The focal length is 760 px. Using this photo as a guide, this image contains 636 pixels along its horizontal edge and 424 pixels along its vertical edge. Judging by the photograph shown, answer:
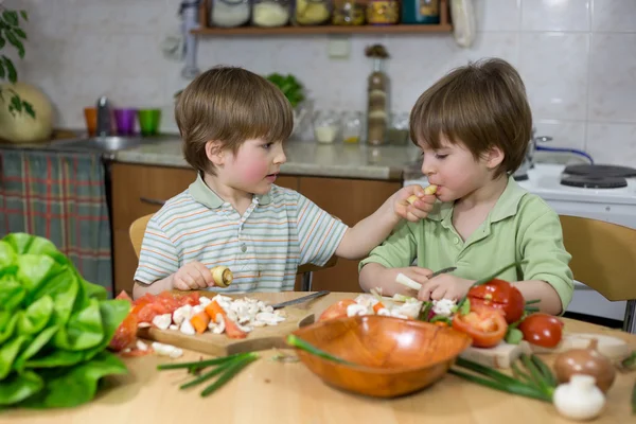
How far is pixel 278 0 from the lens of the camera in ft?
10.5

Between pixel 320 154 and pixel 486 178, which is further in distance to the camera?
pixel 320 154

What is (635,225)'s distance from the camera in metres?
2.40

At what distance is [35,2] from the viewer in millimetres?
3646

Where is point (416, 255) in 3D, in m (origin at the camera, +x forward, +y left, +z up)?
(1.78, -0.23, -0.10)

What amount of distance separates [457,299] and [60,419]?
0.70 meters

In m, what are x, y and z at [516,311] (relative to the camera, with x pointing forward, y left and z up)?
(1.18, -0.31, -0.15)

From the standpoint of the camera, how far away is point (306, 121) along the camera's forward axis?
11.0ft

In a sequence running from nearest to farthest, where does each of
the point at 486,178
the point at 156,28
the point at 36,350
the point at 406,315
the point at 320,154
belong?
the point at 36,350
the point at 406,315
the point at 486,178
the point at 320,154
the point at 156,28

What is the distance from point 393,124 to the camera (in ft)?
10.5

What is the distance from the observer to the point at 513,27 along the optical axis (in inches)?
118

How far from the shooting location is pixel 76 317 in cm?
103

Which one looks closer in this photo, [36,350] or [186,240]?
[36,350]

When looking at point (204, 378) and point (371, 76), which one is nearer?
point (204, 378)

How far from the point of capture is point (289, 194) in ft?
6.07

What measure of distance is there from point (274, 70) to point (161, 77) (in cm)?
57

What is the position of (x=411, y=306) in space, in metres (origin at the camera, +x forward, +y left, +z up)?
(1.21, -0.15, -0.15)

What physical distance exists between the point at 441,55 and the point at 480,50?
0.16m

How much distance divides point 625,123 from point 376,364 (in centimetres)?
222

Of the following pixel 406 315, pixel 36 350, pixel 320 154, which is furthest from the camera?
pixel 320 154

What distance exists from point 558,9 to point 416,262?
5.29ft

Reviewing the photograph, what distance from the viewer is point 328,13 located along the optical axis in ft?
10.2

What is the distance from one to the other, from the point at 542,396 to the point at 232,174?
36.1 inches
